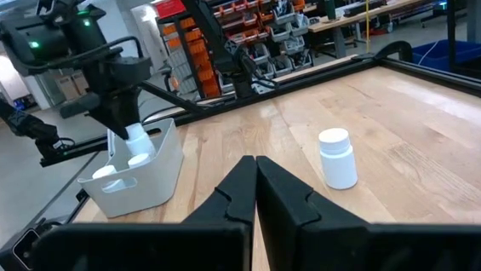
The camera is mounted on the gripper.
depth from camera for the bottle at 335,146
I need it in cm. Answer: 33.7 centimeters.
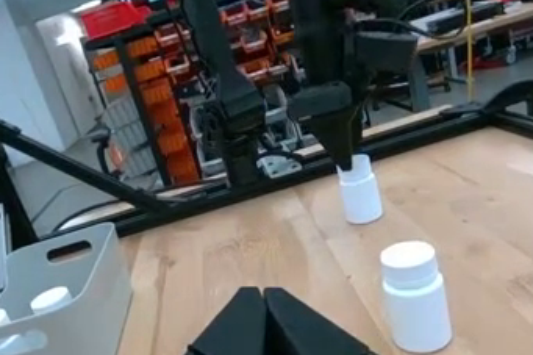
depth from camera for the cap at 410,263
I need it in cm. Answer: 33.8 centimeters.
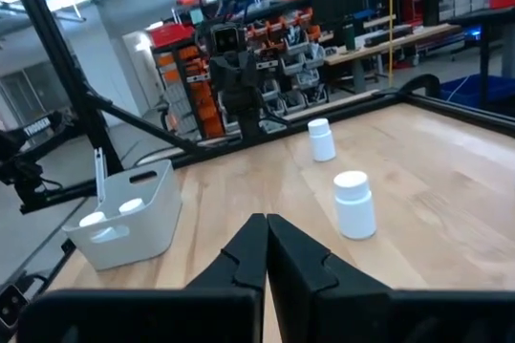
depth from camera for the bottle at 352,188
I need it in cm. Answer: 33.6 centimeters.
